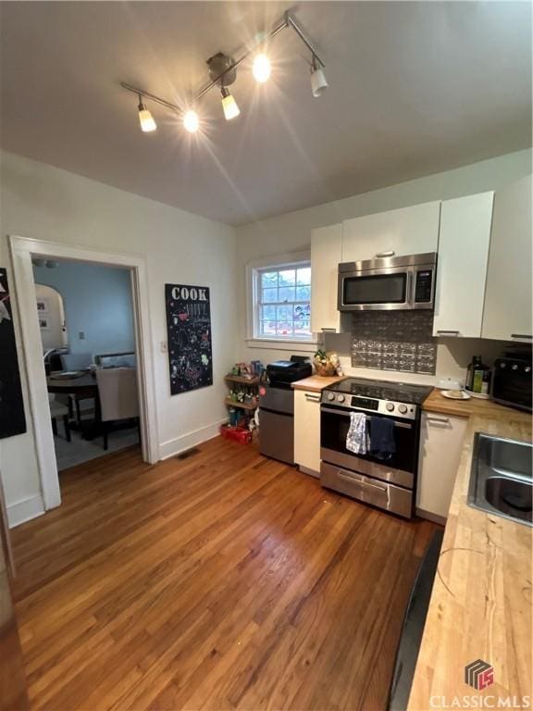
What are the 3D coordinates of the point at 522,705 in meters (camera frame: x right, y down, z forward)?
(0.45, 0.62, 0.52)

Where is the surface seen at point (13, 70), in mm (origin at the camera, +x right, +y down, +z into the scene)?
(-1160, -1305, 1341)

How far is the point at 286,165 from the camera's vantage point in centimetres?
223

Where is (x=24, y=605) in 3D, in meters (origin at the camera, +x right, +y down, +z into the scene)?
(-1.30, 1.35, 1.57)

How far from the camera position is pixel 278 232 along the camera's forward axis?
343 centimetres

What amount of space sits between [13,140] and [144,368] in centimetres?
190

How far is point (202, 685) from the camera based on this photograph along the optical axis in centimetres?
124

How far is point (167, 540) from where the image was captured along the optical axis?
79.6 inches

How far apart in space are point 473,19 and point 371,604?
8.84 feet

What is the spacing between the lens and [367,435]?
2.20 meters

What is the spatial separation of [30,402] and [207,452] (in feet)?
5.71

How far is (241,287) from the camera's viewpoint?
12.7ft

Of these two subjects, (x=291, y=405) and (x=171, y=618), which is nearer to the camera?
(x=171, y=618)

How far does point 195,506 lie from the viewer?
2363 millimetres

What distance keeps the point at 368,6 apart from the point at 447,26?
1.16 feet

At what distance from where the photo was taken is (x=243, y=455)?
3.23 metres

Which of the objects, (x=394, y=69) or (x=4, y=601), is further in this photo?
(x=394, y=69)

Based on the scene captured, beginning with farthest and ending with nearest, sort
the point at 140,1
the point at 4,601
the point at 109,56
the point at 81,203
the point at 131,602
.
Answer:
the point at 81,203
the point at 131,602
the point at 109,56
the point at 140,1
the point at 4,601

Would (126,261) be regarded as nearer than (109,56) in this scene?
No

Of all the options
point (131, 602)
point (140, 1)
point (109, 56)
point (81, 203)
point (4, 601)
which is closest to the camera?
point (4, 601)

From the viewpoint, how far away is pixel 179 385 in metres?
3.28

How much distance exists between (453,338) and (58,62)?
2931 mm

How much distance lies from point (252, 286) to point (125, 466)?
98.6 inches
